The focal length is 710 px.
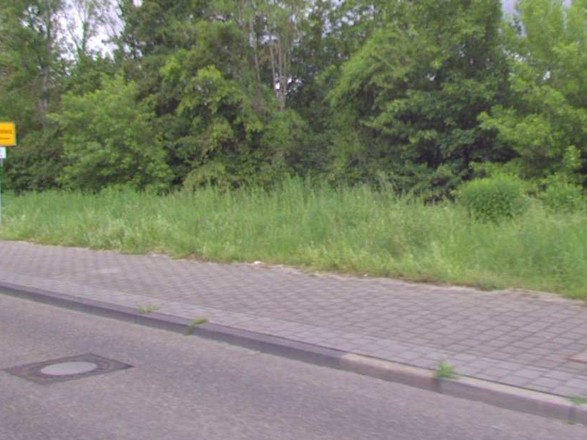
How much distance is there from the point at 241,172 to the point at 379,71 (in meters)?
9.76

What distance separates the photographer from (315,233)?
12.2 m

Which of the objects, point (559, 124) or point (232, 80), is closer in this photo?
point (559, 124)

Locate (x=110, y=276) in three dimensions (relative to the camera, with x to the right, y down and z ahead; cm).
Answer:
(-263, 80, 1066)

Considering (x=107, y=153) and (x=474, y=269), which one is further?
(x=107, y=153)

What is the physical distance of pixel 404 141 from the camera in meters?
26.5

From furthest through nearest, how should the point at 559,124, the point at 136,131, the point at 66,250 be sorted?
the point at 136,131 → the point at 559,124 → the point at 66,250

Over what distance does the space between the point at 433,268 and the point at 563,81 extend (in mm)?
15140

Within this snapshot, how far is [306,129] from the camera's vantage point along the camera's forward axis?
139ft

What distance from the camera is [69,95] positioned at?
41.7 meters

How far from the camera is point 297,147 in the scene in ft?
115

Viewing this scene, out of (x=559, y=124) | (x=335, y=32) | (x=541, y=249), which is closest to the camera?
(x=541, y=249)

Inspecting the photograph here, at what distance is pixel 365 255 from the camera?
9.61 meters

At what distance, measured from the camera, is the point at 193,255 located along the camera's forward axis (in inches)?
486

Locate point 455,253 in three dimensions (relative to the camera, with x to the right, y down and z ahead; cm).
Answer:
(223, 45, 959)

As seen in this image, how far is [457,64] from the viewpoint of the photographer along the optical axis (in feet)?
81.1

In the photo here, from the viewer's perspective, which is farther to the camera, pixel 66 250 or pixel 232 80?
pixel 232 80

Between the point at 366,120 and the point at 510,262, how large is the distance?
20695mm

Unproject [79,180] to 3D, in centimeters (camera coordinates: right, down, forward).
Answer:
(-1234, -231, 4232)

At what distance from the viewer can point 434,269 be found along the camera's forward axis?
29.7ft

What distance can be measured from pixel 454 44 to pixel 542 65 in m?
3.71

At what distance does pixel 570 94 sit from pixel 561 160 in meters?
2.06

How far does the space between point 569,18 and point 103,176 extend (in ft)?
79.6
